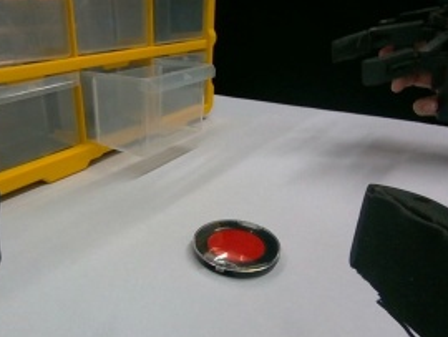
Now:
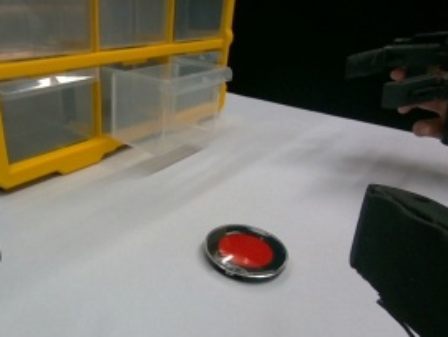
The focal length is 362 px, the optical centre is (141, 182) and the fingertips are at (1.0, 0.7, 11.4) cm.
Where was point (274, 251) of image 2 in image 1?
[266, 244]
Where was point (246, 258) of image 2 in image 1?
[236, 252]
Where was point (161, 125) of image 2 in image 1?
[146, 124]
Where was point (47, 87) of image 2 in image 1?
[25, 93]
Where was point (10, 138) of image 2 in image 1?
out of view
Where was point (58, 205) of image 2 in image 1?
[44, 212]
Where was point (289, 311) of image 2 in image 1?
[284, 305]
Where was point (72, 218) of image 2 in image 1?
[57, 224]
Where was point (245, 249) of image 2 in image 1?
[235, 244]
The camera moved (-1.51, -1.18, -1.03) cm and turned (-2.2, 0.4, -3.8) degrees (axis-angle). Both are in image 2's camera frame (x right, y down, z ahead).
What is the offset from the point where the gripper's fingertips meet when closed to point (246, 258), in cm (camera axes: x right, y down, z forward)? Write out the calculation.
Match in image 1: (236, 252)
Lens distortion: small
Without the rotation = (236, 252) rotated by (2.2, -0.4, 3.8) degrees = (228, 244)
Shift in x = 228 - 246 = -18 px
Pixels from centre = 228 - 141 = 87 px
Depth = (focal length · move right - pixels from centre · move ahead) / shift = (362 · (-1.51) - 87 · (-1.03)) / (-18) = (-546.62 - (-89.61)) / (-18) = -457.01 / (-18) = 25.4 cm
Right of the camera = (x - centre x) · depth / focal length = (246 - 141) · 25.4 / 362 = 7.4 cm
Down from the camera = (y - centre y) · depth / focal length = (258 - 182) · 25.4 / 362 = 5.3 cm
From the fingertips = (right, down, depth) - fingertips = (7.4, 5.3, 25.4) - (1.0, 0.7, 11.4) = (6.4, 4.6, 14.0) cm
Between the fingers? no
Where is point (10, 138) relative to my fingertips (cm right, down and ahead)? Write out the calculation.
Match in image 1: out of view, so can't triangulate
Depth by eye ≈ 34.1 cm
Right of the camera = (x - centre x) · depth / focal length = (10 - 141) · 34.1 / 362 = -12.3 cm
Down from the camera = (y - centre y) · depth / focal length = (138 - 182) · 34.1 / 362 = -4.1 cm
From the fingertips = (right, down, depth) - fingertips = (-12.3, -4.1, 34.1) - (1.0, 0.7, 11.4) = (-13.3, -4.8, 22.7) cm
Between the fingers? no
